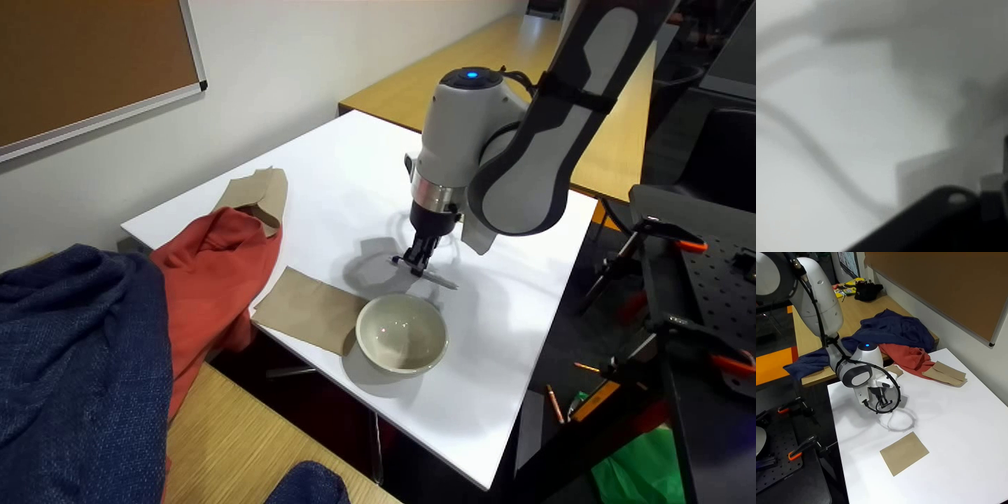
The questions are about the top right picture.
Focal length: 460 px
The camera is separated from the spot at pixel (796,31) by 6.3 inches.
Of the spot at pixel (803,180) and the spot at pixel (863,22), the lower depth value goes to the spot at pixel (863,22).
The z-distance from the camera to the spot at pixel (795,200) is 7.5 inches.
